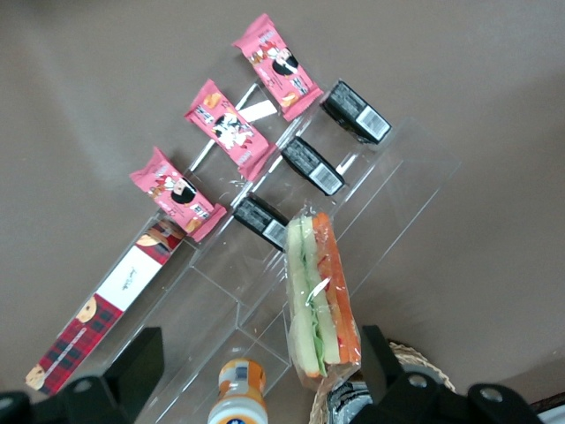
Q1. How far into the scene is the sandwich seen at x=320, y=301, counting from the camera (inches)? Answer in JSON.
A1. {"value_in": 11.6}

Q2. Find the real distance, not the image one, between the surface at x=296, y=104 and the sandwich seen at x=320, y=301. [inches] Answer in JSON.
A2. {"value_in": 9.9}

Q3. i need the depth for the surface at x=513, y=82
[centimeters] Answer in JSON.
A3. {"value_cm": 49.3}

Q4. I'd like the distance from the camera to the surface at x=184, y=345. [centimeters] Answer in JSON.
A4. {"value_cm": 52.1}

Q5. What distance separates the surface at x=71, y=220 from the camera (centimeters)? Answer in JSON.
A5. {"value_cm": 48.7}

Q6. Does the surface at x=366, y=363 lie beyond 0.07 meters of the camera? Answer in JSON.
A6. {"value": true}

